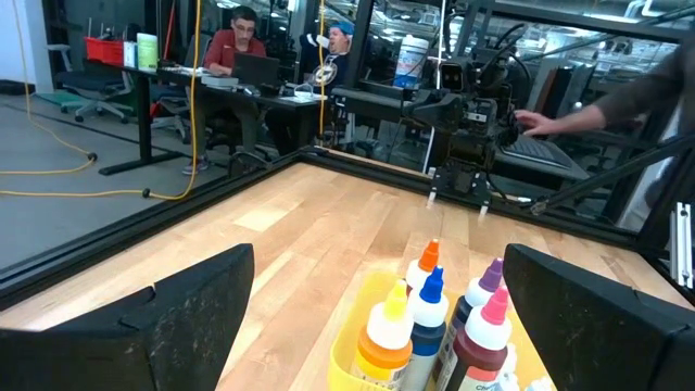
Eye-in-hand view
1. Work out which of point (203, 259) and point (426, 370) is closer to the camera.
Of the two, point (203, 259) and point (426, 370), the one nearest the camera is point (426, 370).
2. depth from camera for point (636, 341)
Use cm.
The depth at point (636, 341) is 6.7 centimeters.
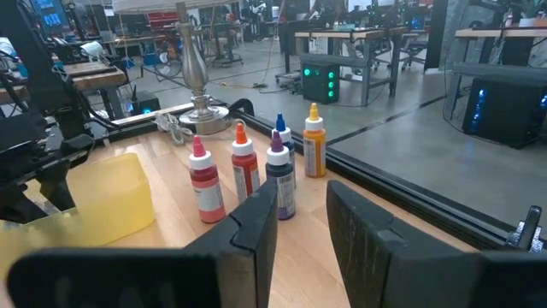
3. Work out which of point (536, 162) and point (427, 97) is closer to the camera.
Of the two, point (536, 162) and point (427, 97), the one nearest the camera is point (536, 162).
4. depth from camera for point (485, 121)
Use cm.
The depth at point (485, 121) is 279.7 centimeters.
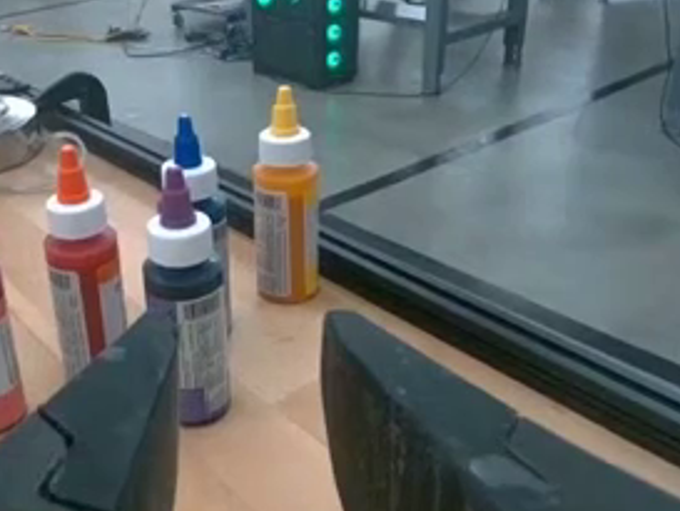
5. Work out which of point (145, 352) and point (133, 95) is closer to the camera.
Of the two, point (145, 352) and point (133, 95), the one nearest the camera is point (145, 352).
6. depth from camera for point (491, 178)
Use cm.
The depth at point (491, 178) is 319.6 centimeters.
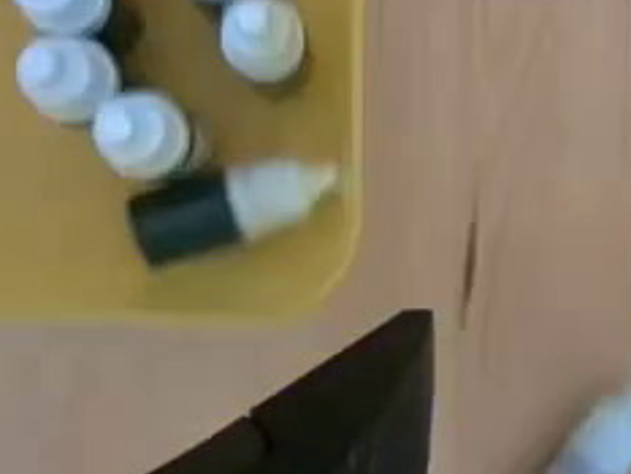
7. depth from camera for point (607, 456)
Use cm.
The depth at point (607, 456) is 21.1 centimeters.
